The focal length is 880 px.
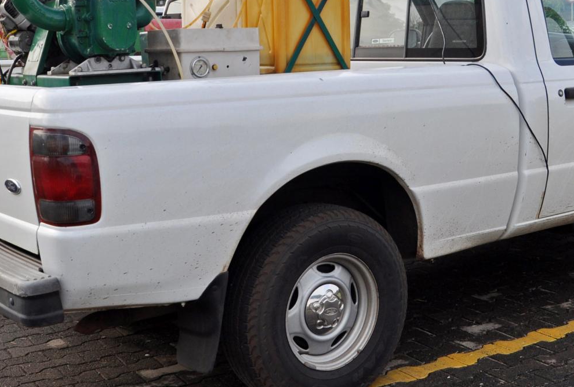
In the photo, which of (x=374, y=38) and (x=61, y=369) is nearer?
(x=61, y=369)

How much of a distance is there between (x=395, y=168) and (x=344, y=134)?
336mm

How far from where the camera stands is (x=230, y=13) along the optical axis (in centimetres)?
450

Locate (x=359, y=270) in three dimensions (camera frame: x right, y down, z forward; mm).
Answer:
(313, 331, 3805)

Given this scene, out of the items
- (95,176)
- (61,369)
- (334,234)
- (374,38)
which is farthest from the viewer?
(374,38)

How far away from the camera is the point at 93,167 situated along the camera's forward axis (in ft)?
10.1

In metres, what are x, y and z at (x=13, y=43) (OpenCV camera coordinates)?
(-1.34, -0.74, 4.37)

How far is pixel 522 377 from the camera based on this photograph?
3.97 metres

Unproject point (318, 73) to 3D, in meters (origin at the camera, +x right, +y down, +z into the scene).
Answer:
(0.14, -0.51, 3.75)

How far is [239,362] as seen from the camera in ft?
11.7

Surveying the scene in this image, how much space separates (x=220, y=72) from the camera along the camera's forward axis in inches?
156

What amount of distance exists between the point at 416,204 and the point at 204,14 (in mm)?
1581

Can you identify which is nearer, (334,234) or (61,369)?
(334,234)

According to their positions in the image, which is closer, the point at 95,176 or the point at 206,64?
the point at 95,176

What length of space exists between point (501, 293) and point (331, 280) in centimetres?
189

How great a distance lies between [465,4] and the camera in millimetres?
4569

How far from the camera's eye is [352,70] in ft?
13.0

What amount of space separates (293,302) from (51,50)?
1.62m

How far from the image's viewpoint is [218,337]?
344cm

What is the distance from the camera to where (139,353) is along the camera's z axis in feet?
14.9

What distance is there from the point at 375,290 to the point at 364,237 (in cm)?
27

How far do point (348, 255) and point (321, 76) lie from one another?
765 mm

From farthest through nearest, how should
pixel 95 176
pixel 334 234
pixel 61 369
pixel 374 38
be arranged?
pixel 374 38 > pixel 61 369 > pixel 334 234 > pixel 95 176
